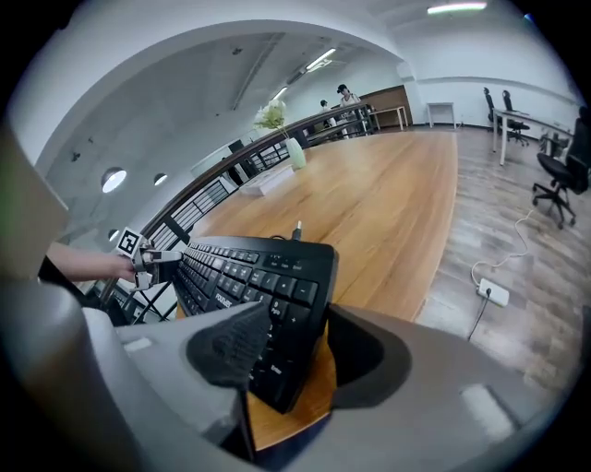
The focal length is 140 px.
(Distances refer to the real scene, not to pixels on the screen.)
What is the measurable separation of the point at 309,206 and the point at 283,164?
0.741 meters

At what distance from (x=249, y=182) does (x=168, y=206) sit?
0.647 meters

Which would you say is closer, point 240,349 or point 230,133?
point 240,349

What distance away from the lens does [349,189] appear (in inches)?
10.48

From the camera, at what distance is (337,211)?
229 mm

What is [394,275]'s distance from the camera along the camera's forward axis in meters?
0.116

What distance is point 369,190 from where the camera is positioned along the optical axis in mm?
234

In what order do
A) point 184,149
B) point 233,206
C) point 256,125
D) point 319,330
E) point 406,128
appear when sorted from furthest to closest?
point 184,149, point 406,128, point 233,206, point 256,125, point 319,330

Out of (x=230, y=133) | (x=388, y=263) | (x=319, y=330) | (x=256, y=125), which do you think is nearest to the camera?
(x=319, y=330)

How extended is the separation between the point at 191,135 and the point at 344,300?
633.3 centimetres

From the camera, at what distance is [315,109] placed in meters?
4.650

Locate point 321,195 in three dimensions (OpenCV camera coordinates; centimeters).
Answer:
(5.5, -8.5, 29.4)

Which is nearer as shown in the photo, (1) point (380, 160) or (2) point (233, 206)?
(1) point (380, 160)

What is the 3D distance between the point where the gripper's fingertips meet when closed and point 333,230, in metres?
0.125

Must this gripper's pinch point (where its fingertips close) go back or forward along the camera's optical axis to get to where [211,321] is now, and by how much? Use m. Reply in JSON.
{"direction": "back", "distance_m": 0.051}

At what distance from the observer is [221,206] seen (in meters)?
0.743

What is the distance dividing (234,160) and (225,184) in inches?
195.85

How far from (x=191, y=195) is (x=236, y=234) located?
31.19 inches

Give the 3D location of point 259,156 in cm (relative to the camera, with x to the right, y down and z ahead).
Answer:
(-155.4, -326.3, 522.5)

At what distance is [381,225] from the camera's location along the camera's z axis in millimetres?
166

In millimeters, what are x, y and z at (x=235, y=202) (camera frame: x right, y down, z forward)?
(-301, -160, 641)

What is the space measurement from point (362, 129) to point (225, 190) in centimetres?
510.7

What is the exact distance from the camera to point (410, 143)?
333 mm

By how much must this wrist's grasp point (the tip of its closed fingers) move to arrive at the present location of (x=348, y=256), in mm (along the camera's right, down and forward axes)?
(68, -27, 49)

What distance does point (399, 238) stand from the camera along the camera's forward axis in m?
0.141

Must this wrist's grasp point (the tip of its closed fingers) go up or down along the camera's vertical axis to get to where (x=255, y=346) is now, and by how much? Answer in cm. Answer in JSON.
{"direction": "down", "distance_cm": 1.9}

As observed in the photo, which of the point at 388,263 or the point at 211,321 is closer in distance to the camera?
the point at 211,321
